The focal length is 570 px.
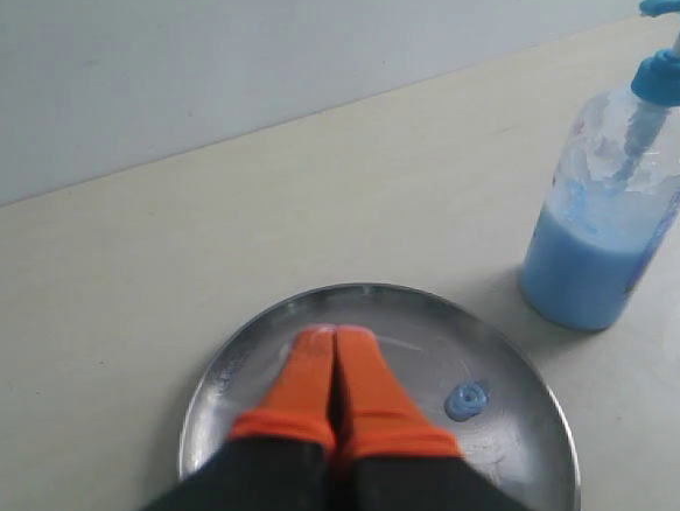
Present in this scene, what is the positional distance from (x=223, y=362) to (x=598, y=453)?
0.267 m

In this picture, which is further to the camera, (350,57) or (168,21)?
(350,57)

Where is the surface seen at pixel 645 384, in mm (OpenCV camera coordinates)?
(226, 95, 440)

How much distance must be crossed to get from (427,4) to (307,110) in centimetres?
18.6

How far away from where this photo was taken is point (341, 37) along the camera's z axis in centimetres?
63.1

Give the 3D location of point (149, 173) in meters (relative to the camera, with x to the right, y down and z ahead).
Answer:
(-0.202, -0.087, 0.605)

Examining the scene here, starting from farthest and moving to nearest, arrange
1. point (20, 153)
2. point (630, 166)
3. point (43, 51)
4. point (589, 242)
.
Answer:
point (20, 153), point (43, 51), point (589, 242), point (630, 166)

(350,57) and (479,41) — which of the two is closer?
(350,57)

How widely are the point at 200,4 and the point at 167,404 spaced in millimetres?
360

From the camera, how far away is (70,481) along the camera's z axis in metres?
0.384

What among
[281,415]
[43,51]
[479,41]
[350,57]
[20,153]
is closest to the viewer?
[281,415]

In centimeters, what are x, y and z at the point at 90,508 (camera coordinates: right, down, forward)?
(-15.7, 15.8, 37.3)

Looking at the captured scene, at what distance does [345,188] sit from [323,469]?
1.720ft

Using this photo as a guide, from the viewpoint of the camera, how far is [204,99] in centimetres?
59.9

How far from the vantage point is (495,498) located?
0.067 m

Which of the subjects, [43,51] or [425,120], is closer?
[43,51]

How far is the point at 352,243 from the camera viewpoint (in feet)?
1.756

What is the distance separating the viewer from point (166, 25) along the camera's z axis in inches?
20.71

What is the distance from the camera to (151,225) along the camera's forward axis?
549 millimetres

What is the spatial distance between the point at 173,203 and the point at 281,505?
539 mm

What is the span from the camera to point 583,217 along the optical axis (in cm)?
39.6

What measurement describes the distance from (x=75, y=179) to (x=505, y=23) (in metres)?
0.561

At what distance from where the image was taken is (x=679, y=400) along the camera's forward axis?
43.1 cm
